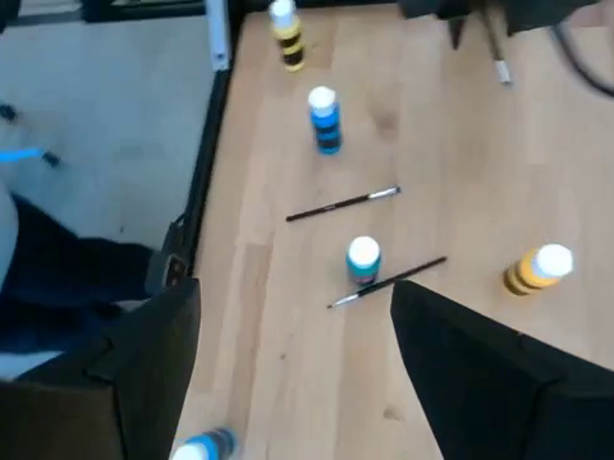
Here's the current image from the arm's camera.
if the hand moves 30 cm straight ahead, does it still fall short of the white cap at pixel (554, 256) No
To center the gripper on the white cap at pixel (554, 256), go left or right? right
